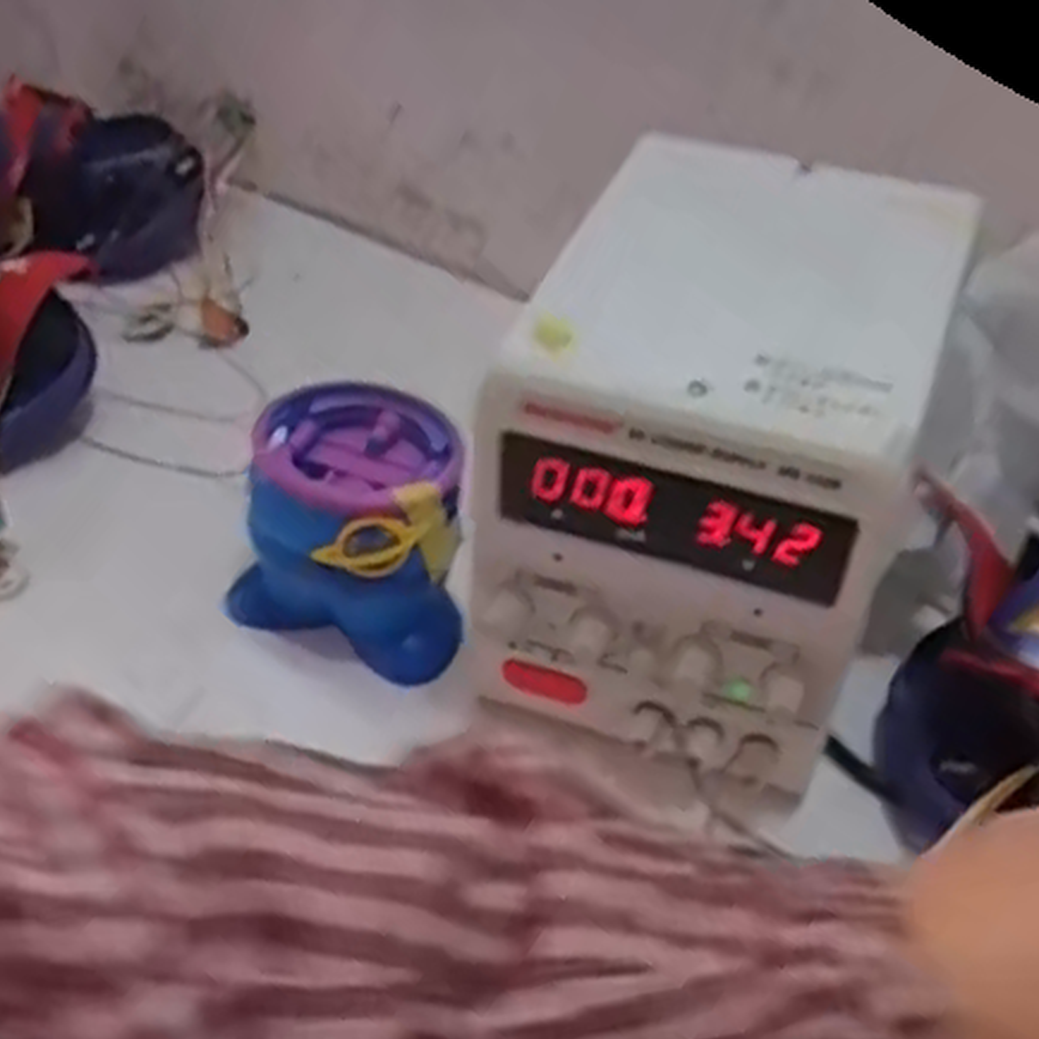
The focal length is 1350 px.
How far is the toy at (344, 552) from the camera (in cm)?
52.1
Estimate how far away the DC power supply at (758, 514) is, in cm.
48.2
